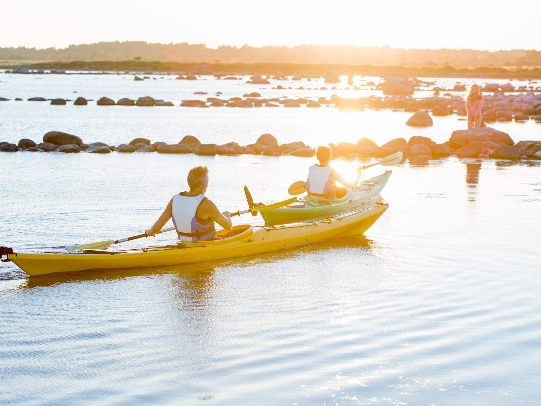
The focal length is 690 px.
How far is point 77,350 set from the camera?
5.80 m

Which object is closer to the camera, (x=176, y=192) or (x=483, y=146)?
(x=176, y=192)

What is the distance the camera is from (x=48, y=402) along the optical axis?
4.82 metres

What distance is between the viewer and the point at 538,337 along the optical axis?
20.3ft

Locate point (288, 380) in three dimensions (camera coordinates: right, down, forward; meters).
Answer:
(0.14, 1.33, 5.18)

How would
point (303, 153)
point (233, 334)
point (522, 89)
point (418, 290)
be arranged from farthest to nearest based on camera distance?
1. point (522, 89)
2. point (303, 153)
3. point (418, 290)
4. point (233, 334)

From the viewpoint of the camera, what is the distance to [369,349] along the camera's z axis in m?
5.82

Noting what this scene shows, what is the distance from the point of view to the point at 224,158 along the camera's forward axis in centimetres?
1954

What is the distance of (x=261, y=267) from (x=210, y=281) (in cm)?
95

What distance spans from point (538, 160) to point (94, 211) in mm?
13626

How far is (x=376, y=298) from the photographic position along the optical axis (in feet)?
24.0

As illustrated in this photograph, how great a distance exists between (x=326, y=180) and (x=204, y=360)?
5.61m

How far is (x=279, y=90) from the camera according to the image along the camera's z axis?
208 ft

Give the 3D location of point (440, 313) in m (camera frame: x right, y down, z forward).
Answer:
(1.67, 1.09, 6.77)

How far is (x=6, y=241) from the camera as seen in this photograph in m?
9.37

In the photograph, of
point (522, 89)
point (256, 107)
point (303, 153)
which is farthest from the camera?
point (522, 89)

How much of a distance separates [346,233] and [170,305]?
13.1ft

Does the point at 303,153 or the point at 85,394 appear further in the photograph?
the point at 303,153

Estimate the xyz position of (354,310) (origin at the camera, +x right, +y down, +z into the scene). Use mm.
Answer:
(844, 1075, 6904)

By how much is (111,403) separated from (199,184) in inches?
147

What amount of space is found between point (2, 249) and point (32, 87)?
55.3 meters

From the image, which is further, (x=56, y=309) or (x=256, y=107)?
(x=256, y=107)

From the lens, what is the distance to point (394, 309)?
6.91 metres
